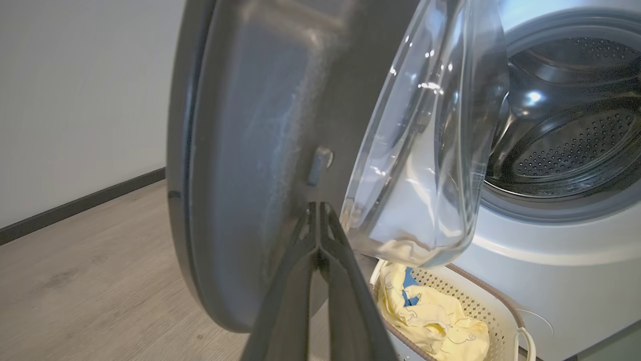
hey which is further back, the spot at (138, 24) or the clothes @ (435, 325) The spot at (138, 24).
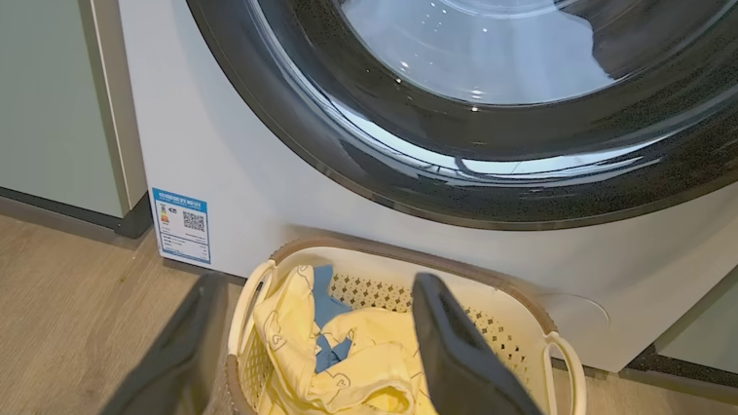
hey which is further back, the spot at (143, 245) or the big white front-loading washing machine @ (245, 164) The spot at (143, 245).
